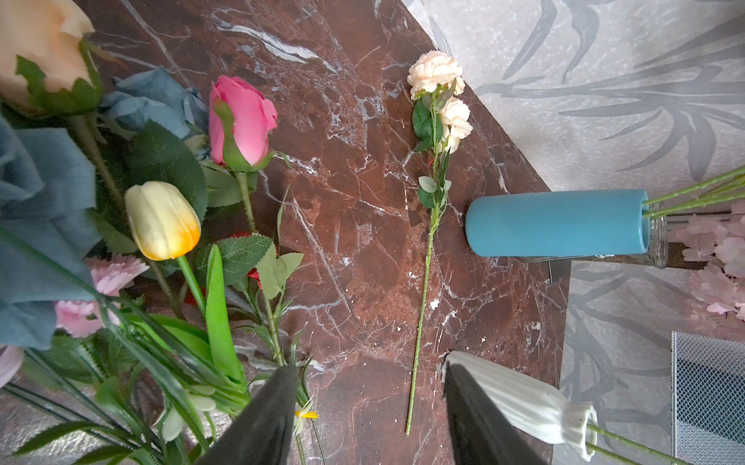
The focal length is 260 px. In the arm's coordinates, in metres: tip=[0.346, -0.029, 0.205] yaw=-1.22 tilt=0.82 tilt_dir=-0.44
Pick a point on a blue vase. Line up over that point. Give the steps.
Blue vase: at (572, 223)
Going straight down, the gripper lands at: (254, 305)
Gap right in the picture ~ 0.345 m
Gap up in the picture ~ 0.076 m
Picture right, in the arm's axes = (cos(yaw), sin(yaw)) = (cos(-1.22), sin(-1.22)) = (0.344, -0.939)
Picture up, in the arm's axes = (-sin(yaw), cos(yaw)) = (0.939, 0.344)
Move = gap right * picture right + gap up * picture up = 0.345 * (0.344, -0.939) + 0.076 * (0.939, 0.344) = (0.190, -0.298) m
Target = tip + move = (0.346, -0.029) + (0.190, -0.298) = (0.536, -0.327) m
Distance to move = sqrt(0.190**2 + (-0.298)**2) = 0.353 m
Lined up before the move (within 0.02 m)? 0.353 >= 0.02, so no
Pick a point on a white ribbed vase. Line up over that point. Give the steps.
White ribbed vase: at (529, 401)
Going straight down, the gripper lands at: (254, 305)
Gap right in the picture ~ 0.288 m
Gap up in the picture ~ -0.124 m
Picture right, in the arm's axes = (cos(yaw), sin(yaw)) = (cos(-1.22), sin(-1.22)) = (0.344, -0.939)
Picture up, in the arm's axes = (-sin(yaw), cos(yaw)) = (0.939, 0.344)
Move = gap right * picture right + gap up * picture up = 0.288 * (0.344, -0.939) + (-0.124) * (0.939, 0.344) = (-0.017, -0.313) m
Target = tip + move = (0.346, -0.029) + (-0.017, -0.313) = (0.329, -0.342) m
Distance to move = sqrt((-0.017)**2 + (-0.313)**2) = 0.313 m
Lined up before the move (within 0.02 m)? 0.313 >= 0.02, so no
